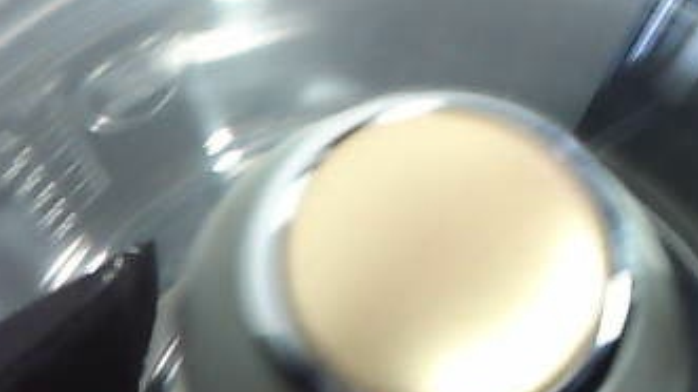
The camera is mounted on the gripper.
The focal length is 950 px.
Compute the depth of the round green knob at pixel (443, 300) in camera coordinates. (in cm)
11.1 cm

